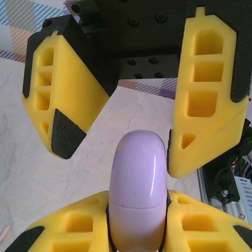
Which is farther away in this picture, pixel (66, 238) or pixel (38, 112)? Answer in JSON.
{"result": "pixel (38, 112)"}

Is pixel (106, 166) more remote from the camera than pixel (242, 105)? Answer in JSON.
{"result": true}

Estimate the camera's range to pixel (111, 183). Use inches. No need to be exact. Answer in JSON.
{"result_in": 3}

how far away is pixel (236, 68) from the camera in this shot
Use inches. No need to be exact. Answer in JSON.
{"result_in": 3}

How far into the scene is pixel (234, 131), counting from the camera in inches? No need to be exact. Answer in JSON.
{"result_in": 3}

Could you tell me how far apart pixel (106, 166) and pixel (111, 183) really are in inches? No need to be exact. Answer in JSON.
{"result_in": 14}

